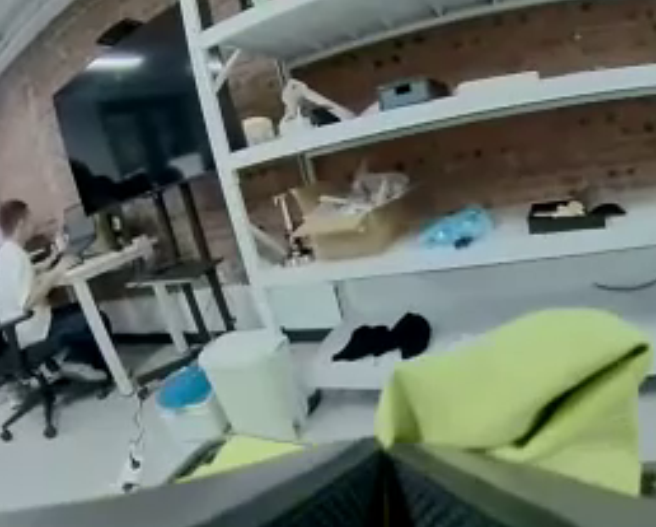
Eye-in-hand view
Find the depth of the point at <197, 286>. Use m.
=> approximately 2.34m
What depth would a depth sensor at the camera report for the point at <95, 479>, in m?
=> approximately 1.39m
what is the distance from camera to the point at <156, 342> minus the distance to the point at <611, 192>
Use m.
=> approximately 1.45m
